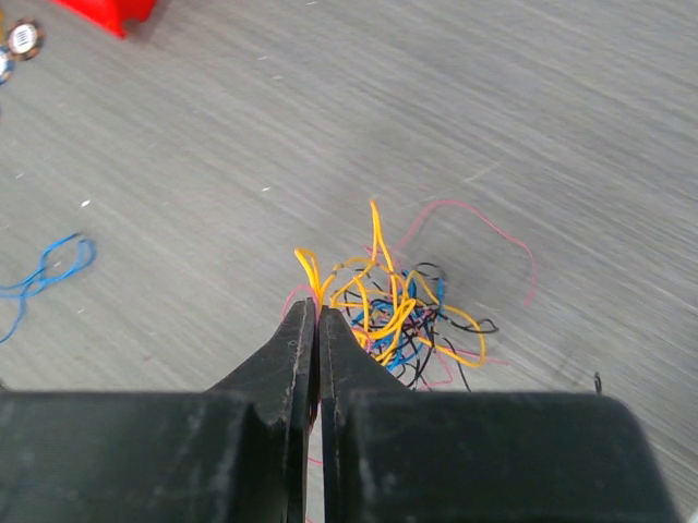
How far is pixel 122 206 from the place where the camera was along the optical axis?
1.328ft

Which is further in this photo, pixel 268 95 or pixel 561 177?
pixel 268 95

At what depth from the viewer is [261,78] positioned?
0.382m

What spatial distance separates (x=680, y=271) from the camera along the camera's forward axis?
32.2cm

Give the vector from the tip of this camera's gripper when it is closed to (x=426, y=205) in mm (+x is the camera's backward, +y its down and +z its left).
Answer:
(-206, -59, -68)

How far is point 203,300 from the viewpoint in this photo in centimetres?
38.8

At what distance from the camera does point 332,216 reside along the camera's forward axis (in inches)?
14.50

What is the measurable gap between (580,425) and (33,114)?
52.4 centimetres

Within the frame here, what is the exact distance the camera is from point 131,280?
15.81 inches

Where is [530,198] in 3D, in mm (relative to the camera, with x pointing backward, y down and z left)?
(-341, -45, -128)

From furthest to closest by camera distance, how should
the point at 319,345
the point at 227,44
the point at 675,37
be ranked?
1. the point at 227,44
2. the point at 675,37
3. the point at 319,345

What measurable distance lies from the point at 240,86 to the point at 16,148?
233 mm

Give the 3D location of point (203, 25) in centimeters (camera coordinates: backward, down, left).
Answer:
(-39.4, -20.1, 12.4)

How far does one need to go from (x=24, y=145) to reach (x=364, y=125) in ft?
1.065

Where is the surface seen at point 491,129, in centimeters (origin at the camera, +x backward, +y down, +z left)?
(-34.7, -9.6, -10.3)

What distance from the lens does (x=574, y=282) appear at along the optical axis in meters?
0.334

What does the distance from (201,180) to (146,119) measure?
0.078 meters

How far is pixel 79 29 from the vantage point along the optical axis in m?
0.418

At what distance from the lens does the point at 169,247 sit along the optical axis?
395mm

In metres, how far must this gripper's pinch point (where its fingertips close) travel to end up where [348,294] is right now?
0.215

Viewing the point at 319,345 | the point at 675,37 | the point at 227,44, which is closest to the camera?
the point at 319,345

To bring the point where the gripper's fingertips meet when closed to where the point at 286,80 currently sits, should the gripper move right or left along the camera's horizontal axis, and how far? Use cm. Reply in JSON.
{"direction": "left", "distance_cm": 4.0}

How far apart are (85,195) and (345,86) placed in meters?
0.251

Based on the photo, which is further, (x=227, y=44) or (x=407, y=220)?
(x=227, y=44)

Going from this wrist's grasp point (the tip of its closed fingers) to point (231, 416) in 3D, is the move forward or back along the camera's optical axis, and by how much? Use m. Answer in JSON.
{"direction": "back", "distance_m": 0.112}

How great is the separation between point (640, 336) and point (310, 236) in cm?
24.2

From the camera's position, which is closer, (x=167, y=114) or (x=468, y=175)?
(x=468, y=175)
